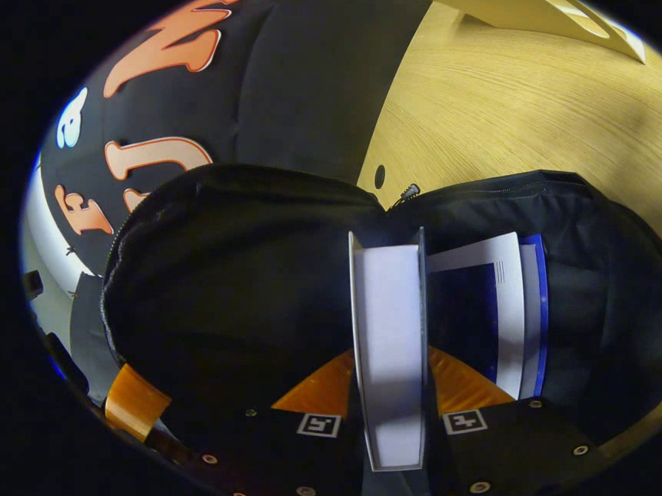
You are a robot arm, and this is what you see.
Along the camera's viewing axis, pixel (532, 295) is 12 centimetres out.
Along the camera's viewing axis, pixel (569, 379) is 9 centimetres out.
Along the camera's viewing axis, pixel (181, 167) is 48 centimetres out.
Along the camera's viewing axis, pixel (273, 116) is 44 centimetres out.
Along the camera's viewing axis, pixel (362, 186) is 62 centimetres out.
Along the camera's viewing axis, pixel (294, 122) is 47 centimetres out.
